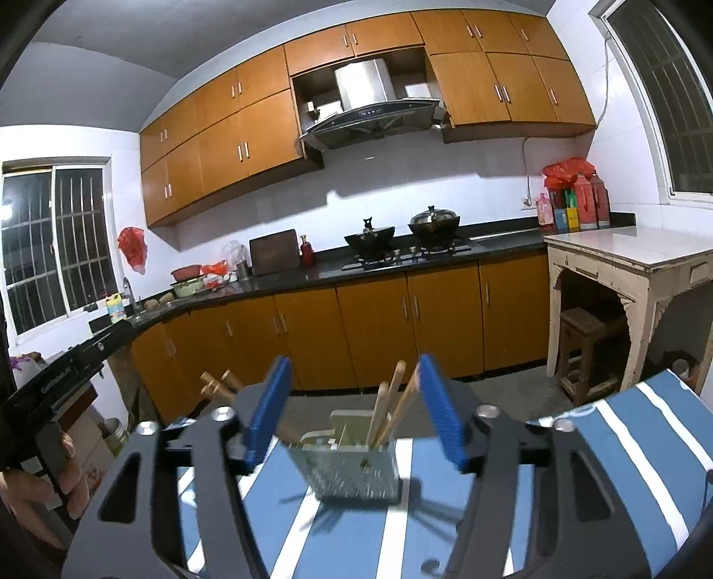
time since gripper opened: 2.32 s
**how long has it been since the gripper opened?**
It's been 2.32 s since the gripper opened.

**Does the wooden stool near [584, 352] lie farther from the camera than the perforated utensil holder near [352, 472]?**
Yes.

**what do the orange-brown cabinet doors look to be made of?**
They look like wood or a wood-look panel.

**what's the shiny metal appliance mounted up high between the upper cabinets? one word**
Hood

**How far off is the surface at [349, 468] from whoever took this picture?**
0.28 m.

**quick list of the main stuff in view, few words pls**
cabinets, range hood, pots, stove, windows, table, stool, striped cloth, utensil holder

